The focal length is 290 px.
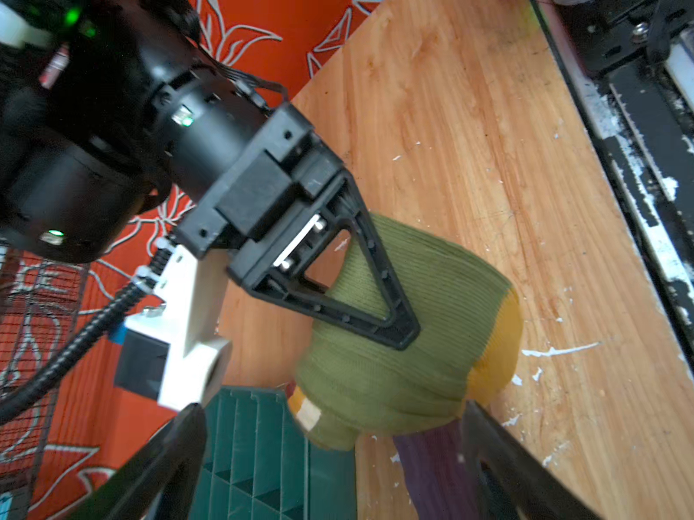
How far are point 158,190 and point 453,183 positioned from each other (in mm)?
286

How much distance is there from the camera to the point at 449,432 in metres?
0.276

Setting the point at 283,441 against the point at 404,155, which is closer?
the point at 283,441

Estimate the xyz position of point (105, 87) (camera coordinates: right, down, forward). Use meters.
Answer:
(-0.115, -0.077, 0.129)

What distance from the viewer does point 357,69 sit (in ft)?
1.618

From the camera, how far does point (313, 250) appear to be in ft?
0.424

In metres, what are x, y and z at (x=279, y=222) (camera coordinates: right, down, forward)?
(-0.028, -0.014, 0.118)

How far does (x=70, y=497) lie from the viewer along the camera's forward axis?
0.466 metres

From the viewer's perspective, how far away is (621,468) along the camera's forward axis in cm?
20.9

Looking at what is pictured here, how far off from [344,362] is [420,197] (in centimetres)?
26.5

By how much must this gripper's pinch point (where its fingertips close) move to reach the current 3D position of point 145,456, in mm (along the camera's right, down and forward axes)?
(-42, -4, -27)

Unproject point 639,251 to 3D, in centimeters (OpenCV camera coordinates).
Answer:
(21.0, -0.6, 22.5)

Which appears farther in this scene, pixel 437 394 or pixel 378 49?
pixel 378 49

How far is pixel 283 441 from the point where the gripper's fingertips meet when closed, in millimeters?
297

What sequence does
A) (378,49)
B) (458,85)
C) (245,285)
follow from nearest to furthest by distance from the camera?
1. (245,285)
2. (458,85)
3. (378,49)

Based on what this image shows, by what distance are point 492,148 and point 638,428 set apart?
23.8 cm

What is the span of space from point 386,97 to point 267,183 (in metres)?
0.394

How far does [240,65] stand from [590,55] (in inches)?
25.02

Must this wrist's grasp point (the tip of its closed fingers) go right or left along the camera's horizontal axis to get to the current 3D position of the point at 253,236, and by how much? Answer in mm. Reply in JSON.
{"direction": "left", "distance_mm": 29}

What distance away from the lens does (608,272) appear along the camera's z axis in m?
0.231

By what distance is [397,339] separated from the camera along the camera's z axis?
0.136 meters

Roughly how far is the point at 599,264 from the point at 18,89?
355 millimetres

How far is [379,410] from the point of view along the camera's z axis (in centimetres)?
13.6

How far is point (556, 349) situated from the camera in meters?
0.243

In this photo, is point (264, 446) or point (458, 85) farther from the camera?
point (264, 446)

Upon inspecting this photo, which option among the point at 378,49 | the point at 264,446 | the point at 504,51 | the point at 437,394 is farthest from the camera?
the point at 378,49

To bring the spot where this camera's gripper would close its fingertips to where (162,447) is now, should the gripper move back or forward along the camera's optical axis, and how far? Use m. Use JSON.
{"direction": "back", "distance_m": 0.024}
